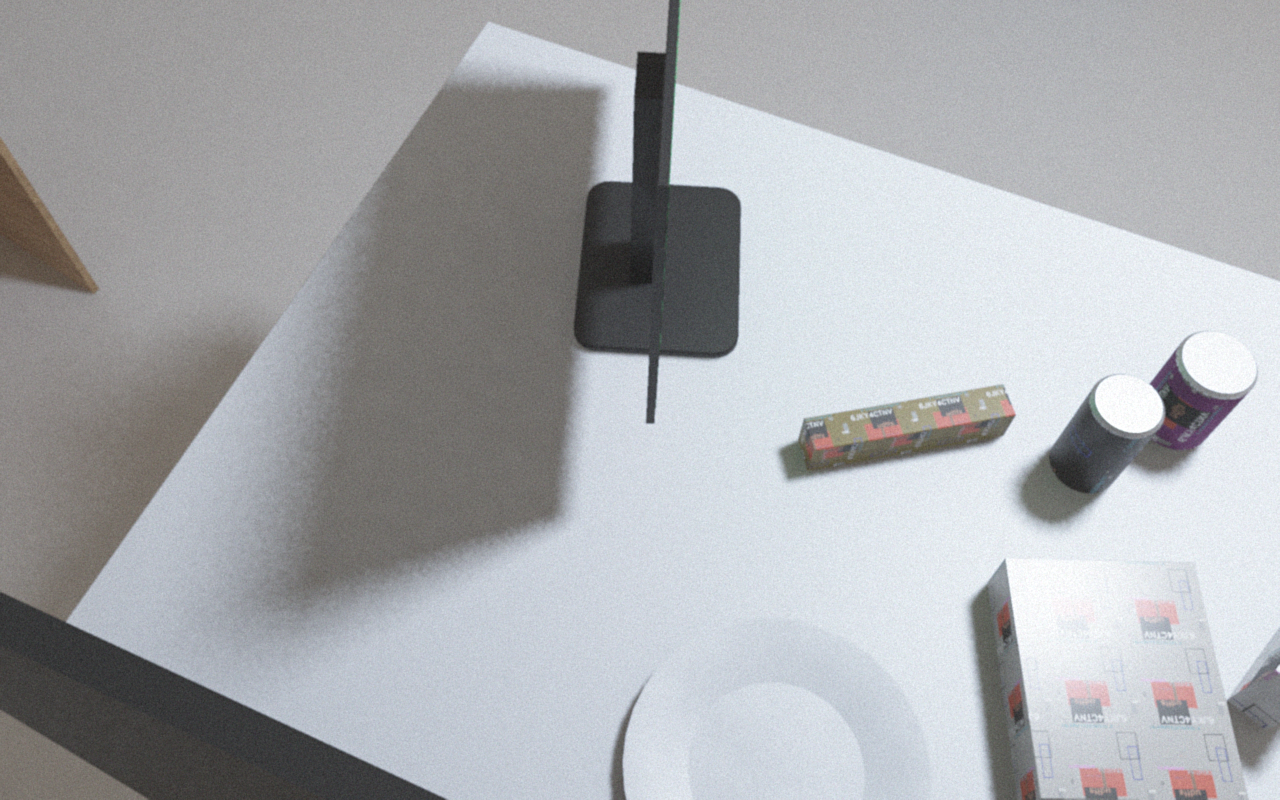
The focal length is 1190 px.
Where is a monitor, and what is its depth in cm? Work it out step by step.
Position in the image: (689, 245)
Endpoints: (585, 209), (740, 214)
Apparent size = sqrt((740 - 585)^2 + (214 - 209)^2) = 155 px
Real size ≈ 16.8 cm
Depth = focal length * real size / apparent size = 1190 * 16.8 / 155 = 129.0 cm
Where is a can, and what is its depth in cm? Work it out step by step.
Position in the image: (1106, 433)
Endpoints: (1076, 412), (1135, 456)
Apparent size = sqrt((1135 - 1076)^2 + (456 - 412)^2) = 74 px
Real size ≈ 6.4 cm
Depth = focal length * real size / apparent size = 1190 * 6.4 / 74 = 102.9 cm
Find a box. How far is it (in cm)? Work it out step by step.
Position in the image: (905, 426)
Endpoints: (800, 445), (1012, 407)
Apparent size = sqrt((1012 - 800)^2 + (445 - 407)^2) = 215 px
Real size ≈ 20.8 cm
Depth = focal length * real size / apparent size = 1190 * 20.8 / 215 = 115.1 cm
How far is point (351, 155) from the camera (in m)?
2.413
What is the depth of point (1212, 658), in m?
1.005
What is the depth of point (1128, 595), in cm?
103.2
